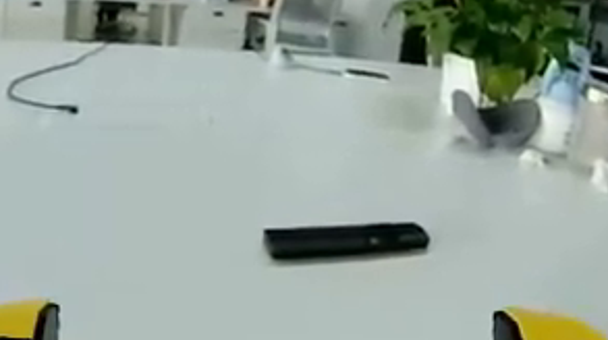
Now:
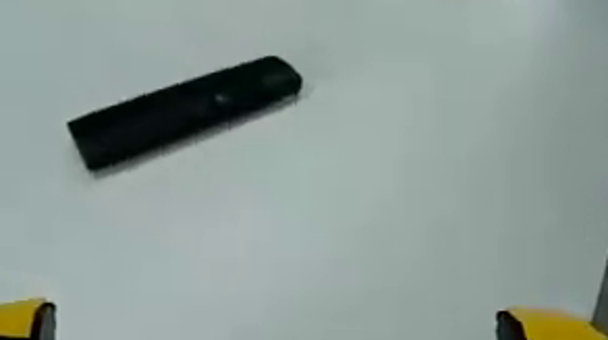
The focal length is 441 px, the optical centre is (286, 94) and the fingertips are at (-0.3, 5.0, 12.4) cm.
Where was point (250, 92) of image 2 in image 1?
[392, 241]
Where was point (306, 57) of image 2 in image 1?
[437, 226]
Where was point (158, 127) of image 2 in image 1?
[327, 245]
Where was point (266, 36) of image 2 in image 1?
[411, 211]
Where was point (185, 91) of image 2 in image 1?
[349, 230]
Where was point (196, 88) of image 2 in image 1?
[357, 230]
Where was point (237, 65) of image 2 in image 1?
[387, 223]
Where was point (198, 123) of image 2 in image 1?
[354, 250]
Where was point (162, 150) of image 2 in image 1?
[325, 262]
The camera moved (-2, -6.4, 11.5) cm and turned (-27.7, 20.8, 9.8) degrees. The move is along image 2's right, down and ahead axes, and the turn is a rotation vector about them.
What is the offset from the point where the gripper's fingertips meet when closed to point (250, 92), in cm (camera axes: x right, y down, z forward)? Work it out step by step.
Match in image 1: (392, 241)
Lens distortion: too large to triangulate
Estimated depth ≈ 28.0 cm
Right of the camera = (x − centre x) × depth / focal length = (250 − 286) × 28.0 / 441 = -2.3 cm
Down from the camera = (y − centre y) × depth / focal length = (92 − 94) × 28.0 / 441 = -0.1 cm
From the fingertips = (right, down, depth) − fingertips = (-2.3, -0.1, 28.0) − (-0.3, 5.0, 12.4) = (-2.0, -5.1, 15.6) cm
Between the fingers? no
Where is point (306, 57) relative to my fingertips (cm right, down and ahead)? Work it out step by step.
Match in image 1: (437, 226)
Lens distortion: too large to triangulate
Estimated depth ≈ 33.9 cm
Right of the camera = (x − centre x) × depth / focal length = (306 − 286) × 33.9 / 441 = 1.5 cm
Down from the camera = (y − centre y) × depth / focal length = (57 − 94) × 33.9 / 441 = -2.8 cm
From the fingertips = (right, down, depth) − fingertips = (1.5, -2.8, 33.9) − (-0.3, 5.0, 12.4) = (1.8, -7.8, 21.5) cm
Between the fingers? no
